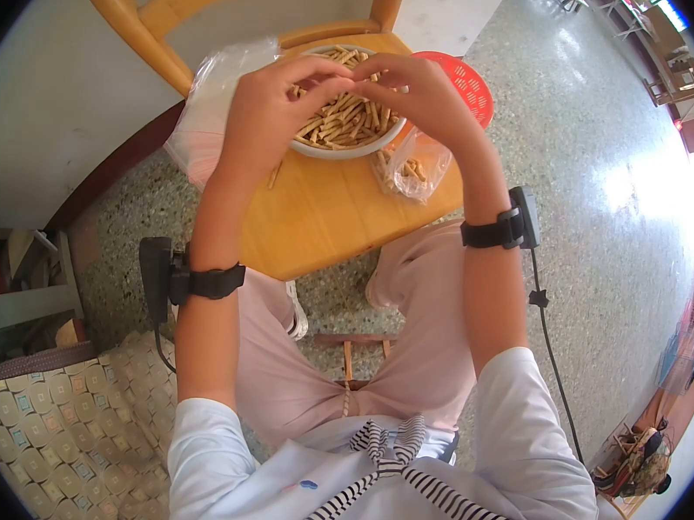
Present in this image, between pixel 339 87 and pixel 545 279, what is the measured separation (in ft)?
3.333

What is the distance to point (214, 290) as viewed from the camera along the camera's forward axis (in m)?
0.211

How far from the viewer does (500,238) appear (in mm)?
222

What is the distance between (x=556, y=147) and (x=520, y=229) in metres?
1.060

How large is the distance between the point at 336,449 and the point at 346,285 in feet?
1.713

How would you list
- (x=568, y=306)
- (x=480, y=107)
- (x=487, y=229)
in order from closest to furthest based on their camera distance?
(x=487, y=229), (x=480, y=107), (x=568, y=306)

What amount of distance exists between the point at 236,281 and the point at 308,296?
583 millimetres

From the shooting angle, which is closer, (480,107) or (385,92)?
(385,92)

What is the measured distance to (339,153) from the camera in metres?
0.306

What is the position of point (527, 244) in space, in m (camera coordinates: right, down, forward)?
(0.198, -0.017, 0.244)

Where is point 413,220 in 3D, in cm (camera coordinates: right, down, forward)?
(9.6, -5.7, 37.6)

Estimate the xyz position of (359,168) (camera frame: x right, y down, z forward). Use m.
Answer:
(0.017, -0.131, 0.371)

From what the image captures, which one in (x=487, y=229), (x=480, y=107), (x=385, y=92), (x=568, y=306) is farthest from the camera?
(x=568, y=306)

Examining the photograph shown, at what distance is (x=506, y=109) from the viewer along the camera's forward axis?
2.603ft

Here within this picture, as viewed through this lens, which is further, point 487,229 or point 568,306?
point 568,306

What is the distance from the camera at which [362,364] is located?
0.816m

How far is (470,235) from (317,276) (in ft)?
1.962

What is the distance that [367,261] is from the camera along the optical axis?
2.655 ft

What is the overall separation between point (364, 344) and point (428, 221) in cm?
53.2

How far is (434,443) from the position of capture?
34.9cm

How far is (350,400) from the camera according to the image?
0.395 meters

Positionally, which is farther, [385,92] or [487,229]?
[487,229]

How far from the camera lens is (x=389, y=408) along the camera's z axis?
37.6 cm
